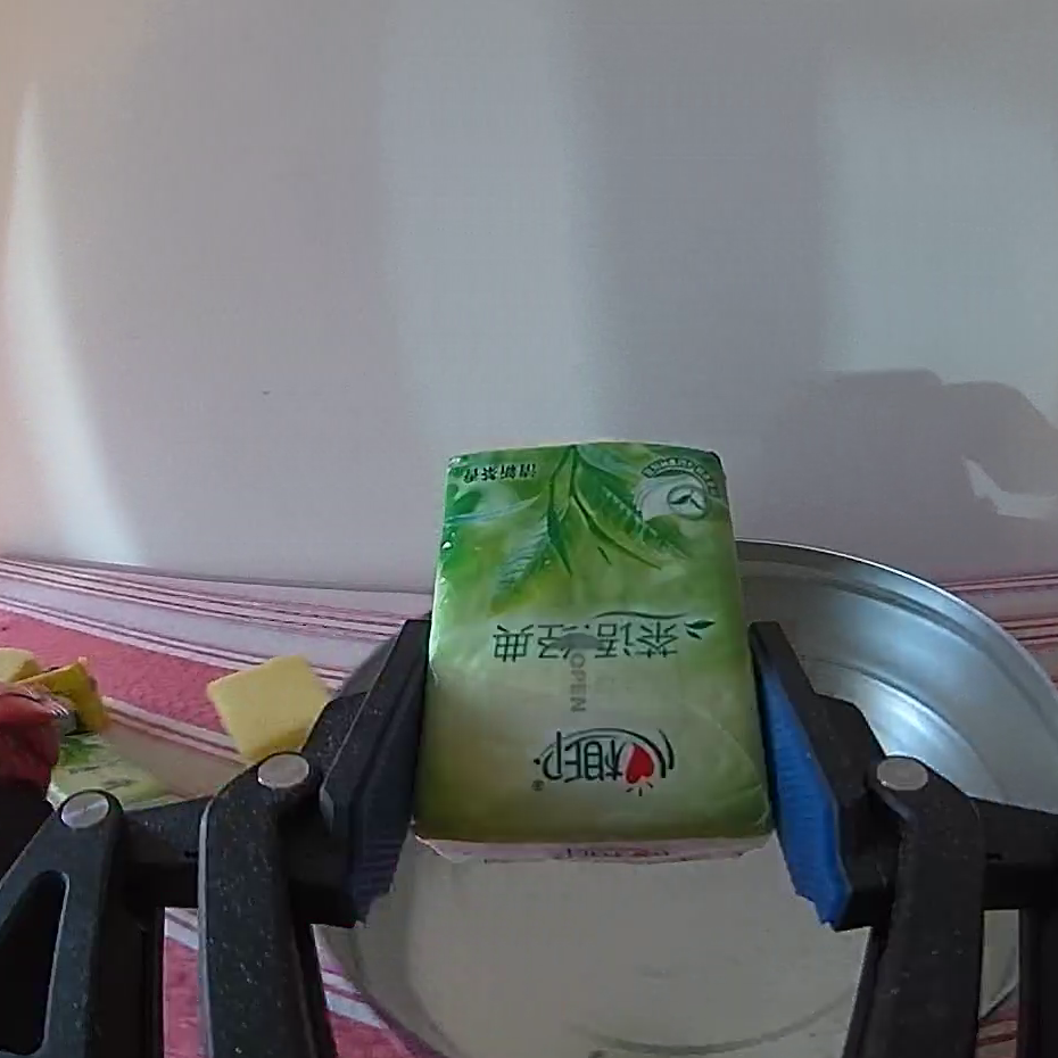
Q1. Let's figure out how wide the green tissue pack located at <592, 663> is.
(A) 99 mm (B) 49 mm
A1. (B)

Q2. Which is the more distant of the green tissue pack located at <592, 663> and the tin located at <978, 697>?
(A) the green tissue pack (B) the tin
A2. (B)

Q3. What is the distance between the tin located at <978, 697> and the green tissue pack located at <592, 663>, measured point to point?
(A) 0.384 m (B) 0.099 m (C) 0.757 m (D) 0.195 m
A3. (D)

